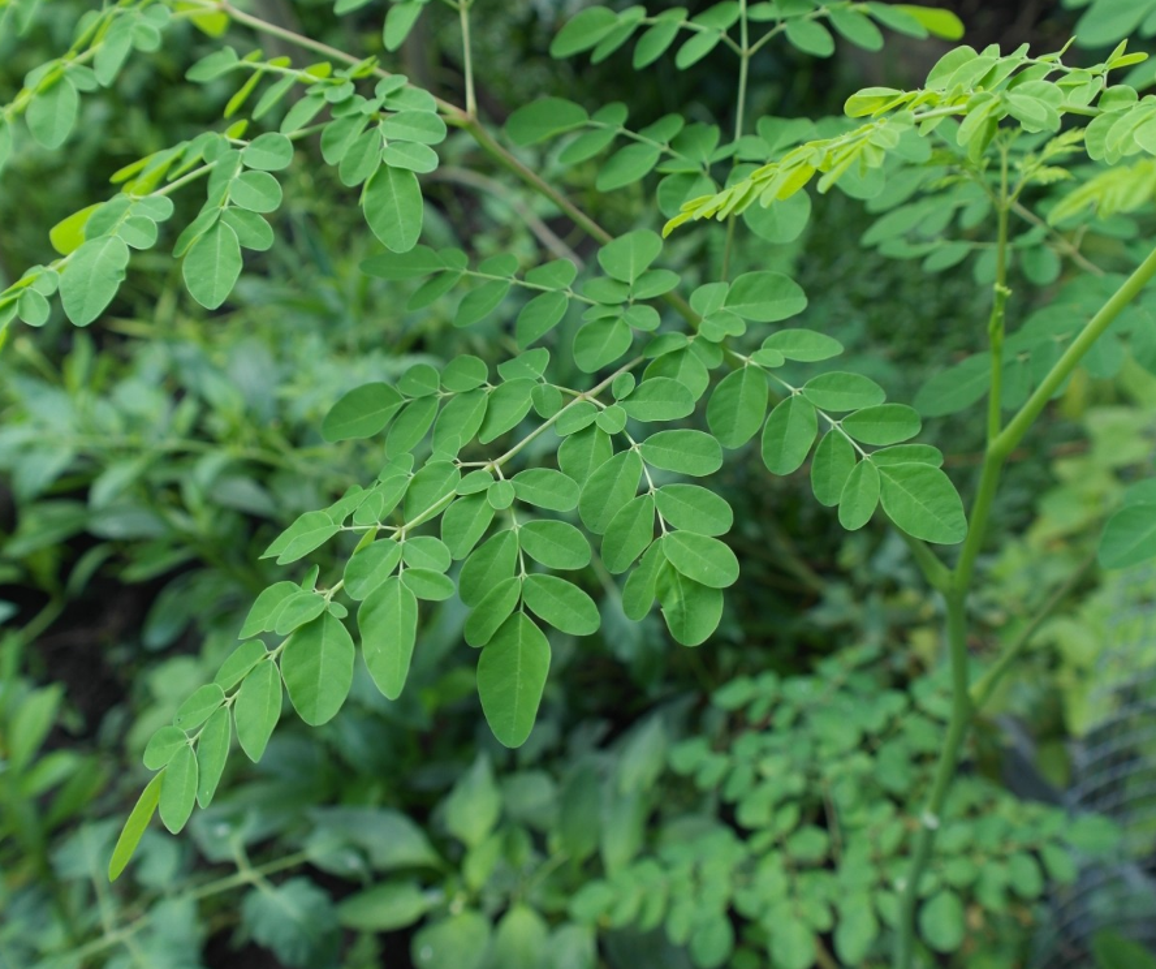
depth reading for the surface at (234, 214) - 24.6 cm
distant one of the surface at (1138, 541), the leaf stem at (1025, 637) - the leaf stem at (1025, 637)
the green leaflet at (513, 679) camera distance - 22.3 cm
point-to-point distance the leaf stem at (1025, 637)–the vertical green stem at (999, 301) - 8.9 cm
